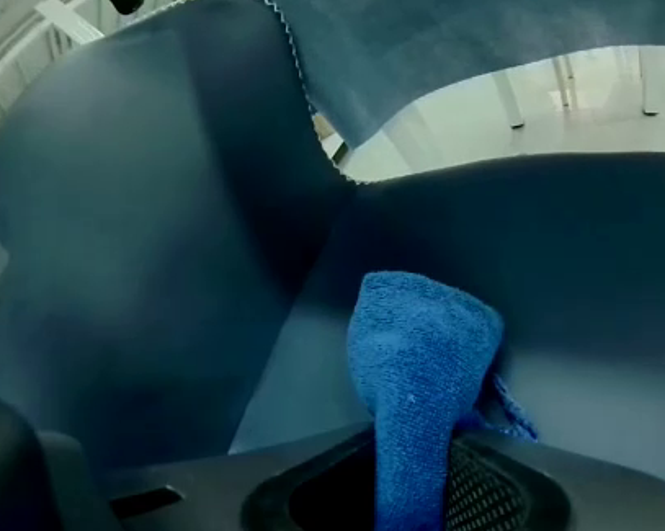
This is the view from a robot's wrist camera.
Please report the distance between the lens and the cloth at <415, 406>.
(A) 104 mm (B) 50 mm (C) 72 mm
(C)
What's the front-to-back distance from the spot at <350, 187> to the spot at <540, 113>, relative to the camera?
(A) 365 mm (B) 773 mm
(A)
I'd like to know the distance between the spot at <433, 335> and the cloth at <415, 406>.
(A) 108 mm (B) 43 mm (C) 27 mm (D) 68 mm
(C)
